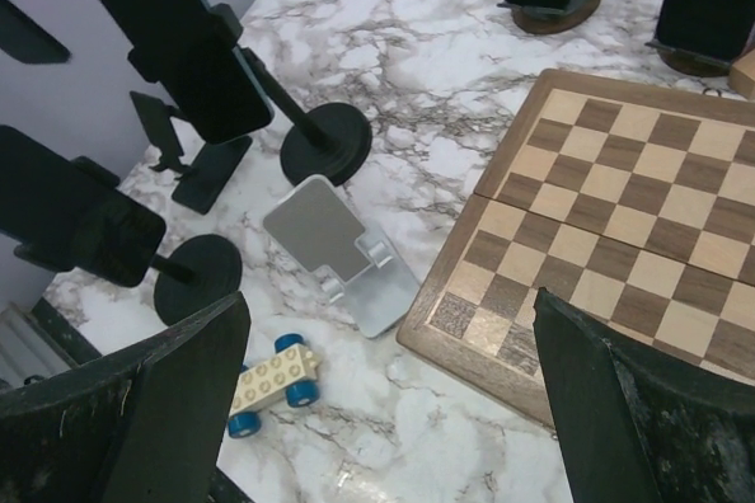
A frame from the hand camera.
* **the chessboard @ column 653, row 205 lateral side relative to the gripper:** Right
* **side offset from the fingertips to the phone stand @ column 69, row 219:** Left: 256 mm
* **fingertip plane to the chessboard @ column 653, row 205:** 178 mm
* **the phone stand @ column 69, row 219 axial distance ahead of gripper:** 180 mm
